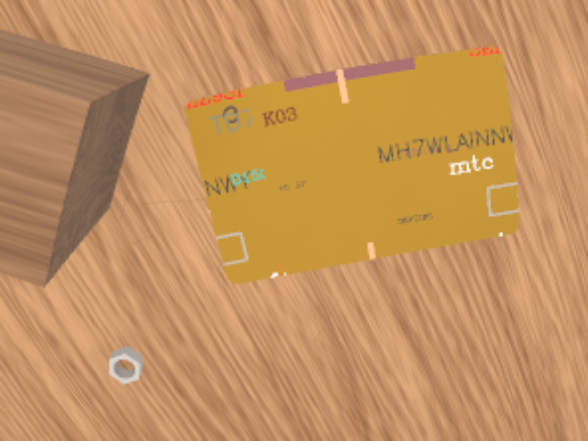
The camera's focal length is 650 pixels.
**Question:** How far away does the nut located at (120,370) sit from the point where this was shot? Measure in millimetres. Number only.
**Answer:** 194

**Question:** How far away does the card located at (358,163) sit from the point where this was shot? Measure in millimetres. Number only.
**Answer:** 176

**Question:** How far away does the point at (249,432) sit from the point where this was shot? Measure in millimetres. Number only.
**Answer:** 204

**Question:** How far away does the point at (42,338) sit from the point where this was shot? Measure in millimetres. Number only.
**Answer:** 192

**Question:** How far away does the point at (372,30) sit from the point where this was shot? Measure in millimetres. Number only.
**Answer:** 165

**Question:** How far away does the point at (241,74) sit from the point where this was shot? Measure in millimetres. Number only.
**Answer:** 169

